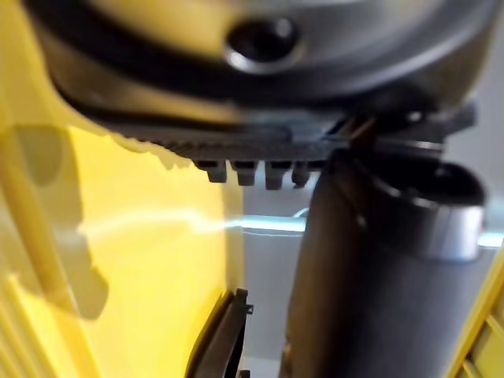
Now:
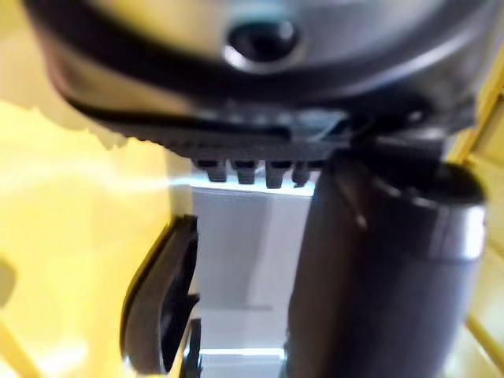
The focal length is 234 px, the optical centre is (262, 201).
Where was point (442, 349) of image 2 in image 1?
on the gripper
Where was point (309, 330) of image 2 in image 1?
on the gripper
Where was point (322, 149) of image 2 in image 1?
on the gripper
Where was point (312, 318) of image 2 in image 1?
on the gripper
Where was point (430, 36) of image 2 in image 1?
on the gripper
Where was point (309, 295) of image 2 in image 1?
on the gripper
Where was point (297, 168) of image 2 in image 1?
on the gripper
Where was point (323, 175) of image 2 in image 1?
on the gripper
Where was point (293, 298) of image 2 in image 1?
on the gripper
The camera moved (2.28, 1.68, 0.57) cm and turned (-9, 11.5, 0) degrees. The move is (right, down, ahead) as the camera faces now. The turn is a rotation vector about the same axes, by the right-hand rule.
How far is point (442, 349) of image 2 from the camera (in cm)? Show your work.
In image 1: it moves with the camera, so can't triangulate
Depth ~ 4.8 cm
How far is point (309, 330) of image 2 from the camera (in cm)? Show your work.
In image 1: it moves with the camera, so can't triangulate
Depth ~ 6.5 cm
